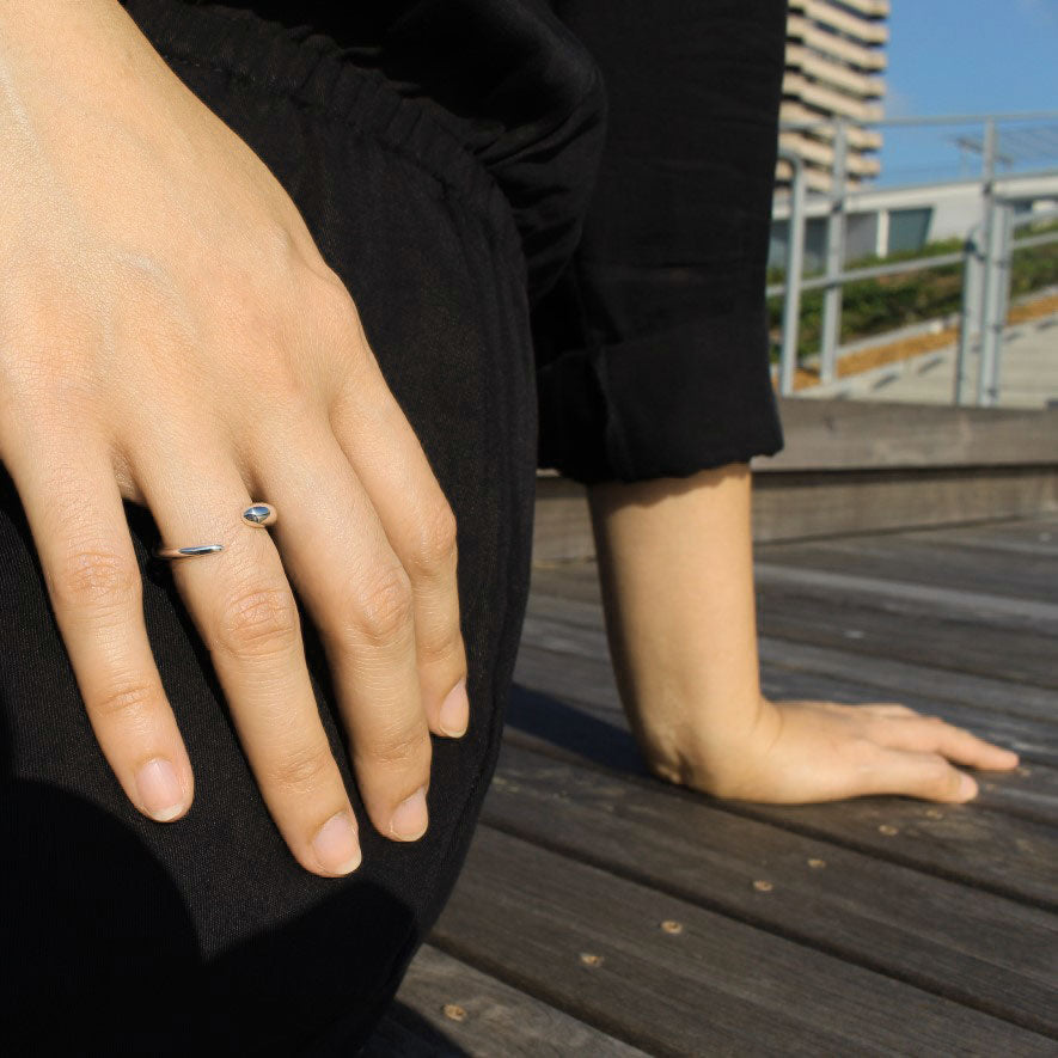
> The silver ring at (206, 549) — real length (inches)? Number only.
0.8
